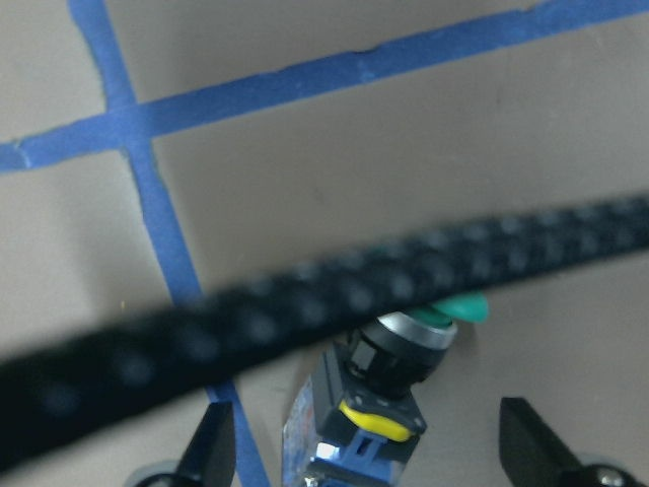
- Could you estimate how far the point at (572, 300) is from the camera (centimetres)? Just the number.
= 16.5
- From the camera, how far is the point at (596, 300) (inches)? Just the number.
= 6.5
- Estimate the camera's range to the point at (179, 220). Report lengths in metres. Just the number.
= 0.146
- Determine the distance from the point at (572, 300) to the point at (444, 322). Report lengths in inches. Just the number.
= 2.5
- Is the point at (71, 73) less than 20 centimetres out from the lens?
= yep
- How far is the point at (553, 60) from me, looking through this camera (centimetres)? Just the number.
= 14.4
